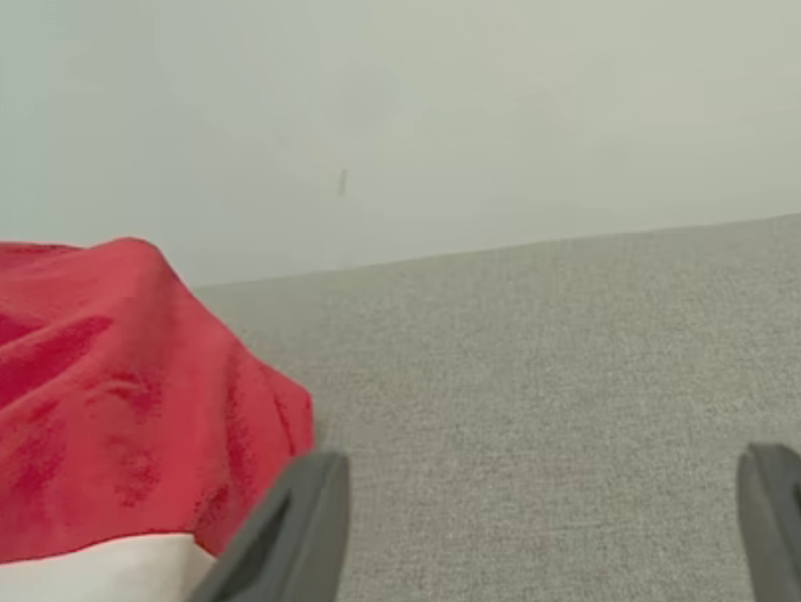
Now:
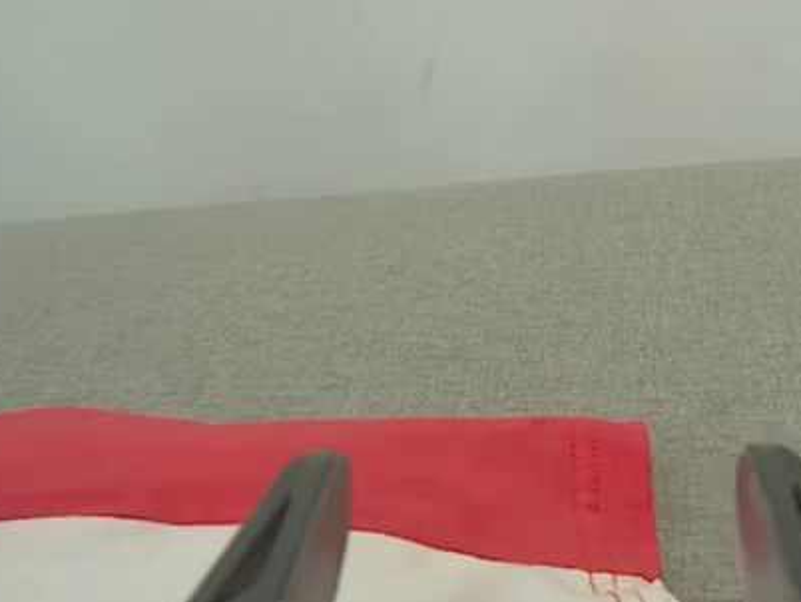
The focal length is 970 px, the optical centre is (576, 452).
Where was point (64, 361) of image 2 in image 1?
hidden
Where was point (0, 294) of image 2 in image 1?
out of view
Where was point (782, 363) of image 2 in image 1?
[637, 367]
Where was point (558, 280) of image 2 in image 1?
[458, 321]
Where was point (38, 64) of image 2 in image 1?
out of view
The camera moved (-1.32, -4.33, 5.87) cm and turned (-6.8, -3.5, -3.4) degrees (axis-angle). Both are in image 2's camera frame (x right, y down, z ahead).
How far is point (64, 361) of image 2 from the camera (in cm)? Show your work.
Same point in image 1: hidden, so can't triangulate
Depth ≈ 31.4 cm
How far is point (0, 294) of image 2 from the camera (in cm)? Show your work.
Same point in image 1: out of view, so can't triangulate
Depth ≈ 36.1 cm
